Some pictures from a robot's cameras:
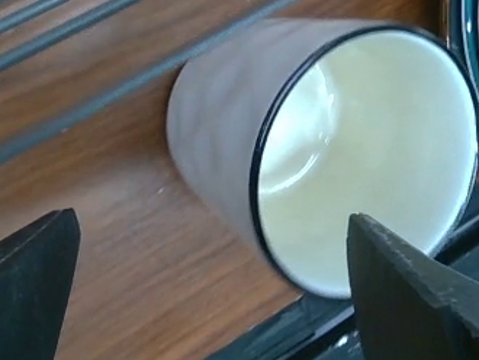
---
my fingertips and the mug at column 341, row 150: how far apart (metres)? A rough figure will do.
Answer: approx. 0.11 m
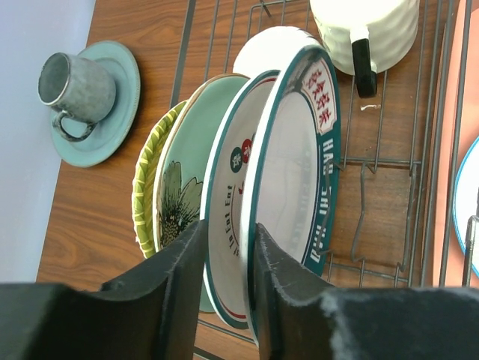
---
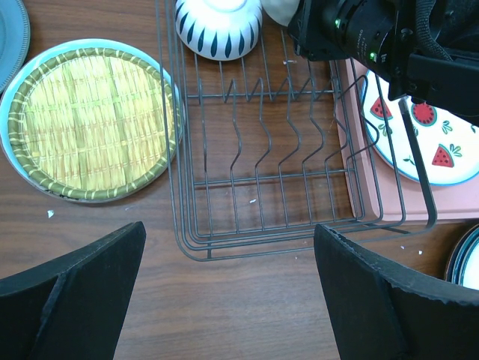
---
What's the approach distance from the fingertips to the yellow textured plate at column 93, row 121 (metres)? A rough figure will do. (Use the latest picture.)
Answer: approx. 0.20 m
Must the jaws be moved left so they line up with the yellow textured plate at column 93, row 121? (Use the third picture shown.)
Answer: yes
